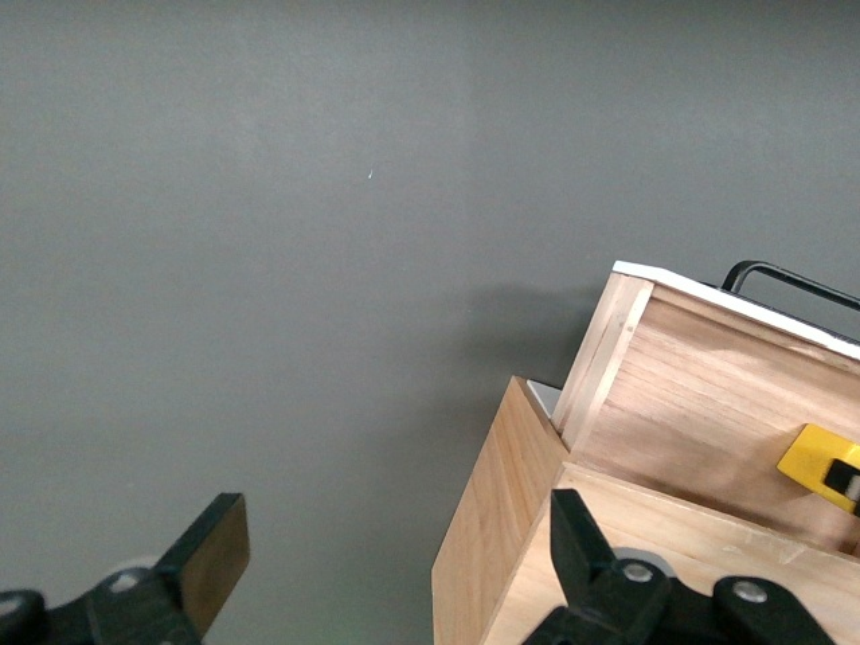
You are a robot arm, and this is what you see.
Estimate the distance between the fingertips and the black bar handle at <742, 269>. Use cm. Just the number.
Answer: 34.9
